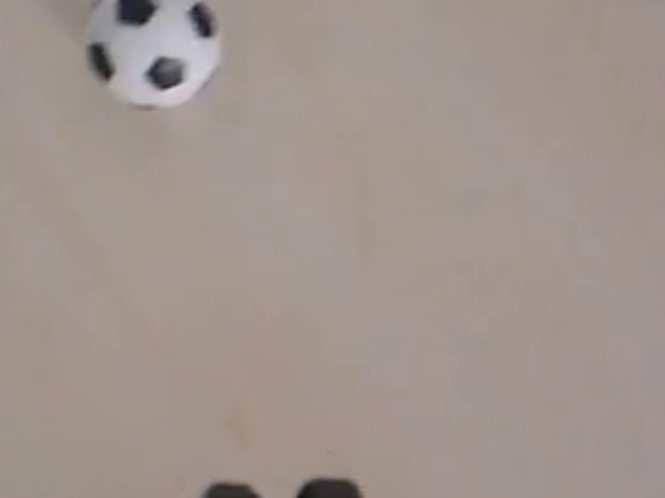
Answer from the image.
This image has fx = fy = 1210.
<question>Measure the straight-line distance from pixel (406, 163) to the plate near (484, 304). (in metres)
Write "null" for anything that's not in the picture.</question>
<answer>null</answer>
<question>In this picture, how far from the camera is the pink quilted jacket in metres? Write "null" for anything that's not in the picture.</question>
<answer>null</answer>
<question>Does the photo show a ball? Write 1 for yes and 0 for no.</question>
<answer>1</answer>
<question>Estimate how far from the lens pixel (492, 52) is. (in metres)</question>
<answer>0.333</answer>
